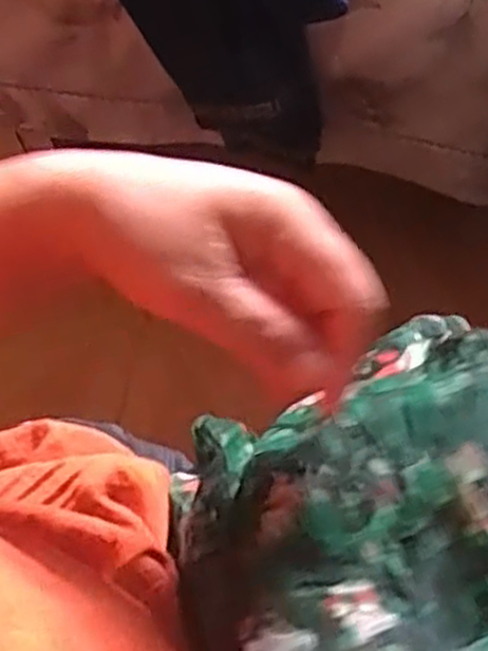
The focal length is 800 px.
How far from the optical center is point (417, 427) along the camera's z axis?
37.6 centimetres

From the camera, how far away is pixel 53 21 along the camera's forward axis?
0.668 meters

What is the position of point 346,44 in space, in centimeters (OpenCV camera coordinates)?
(8.5, -23.3, 63.2)

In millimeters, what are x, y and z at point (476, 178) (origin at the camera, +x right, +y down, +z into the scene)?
(235, -147, 774)

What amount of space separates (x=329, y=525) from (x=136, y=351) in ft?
2.025

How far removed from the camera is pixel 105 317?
0.921 meters

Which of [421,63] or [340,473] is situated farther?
[421,63]

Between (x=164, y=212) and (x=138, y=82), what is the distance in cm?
47.8

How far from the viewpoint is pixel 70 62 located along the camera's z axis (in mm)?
723

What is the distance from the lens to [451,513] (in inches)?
13.85

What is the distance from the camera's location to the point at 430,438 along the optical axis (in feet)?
1.227

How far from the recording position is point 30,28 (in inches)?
26.82

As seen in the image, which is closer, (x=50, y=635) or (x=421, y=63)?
(x=50, y=635)

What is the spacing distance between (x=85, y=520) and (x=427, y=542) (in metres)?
0.160

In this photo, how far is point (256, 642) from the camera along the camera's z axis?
12.72 inches

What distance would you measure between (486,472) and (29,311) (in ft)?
0.690

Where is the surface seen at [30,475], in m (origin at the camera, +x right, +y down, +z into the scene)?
(-0.105, 0.071, 0.435)

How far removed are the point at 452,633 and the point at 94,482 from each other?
0.599 feet

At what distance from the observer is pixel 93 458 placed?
435 millimetres

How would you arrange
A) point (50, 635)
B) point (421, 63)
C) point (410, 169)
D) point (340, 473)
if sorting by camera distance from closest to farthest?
point (50, 635), point (340, 473), point (421, 63), point (410, 169)

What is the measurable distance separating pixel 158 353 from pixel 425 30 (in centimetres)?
50.0

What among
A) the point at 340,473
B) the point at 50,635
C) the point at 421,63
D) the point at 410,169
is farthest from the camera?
the point at 410,169
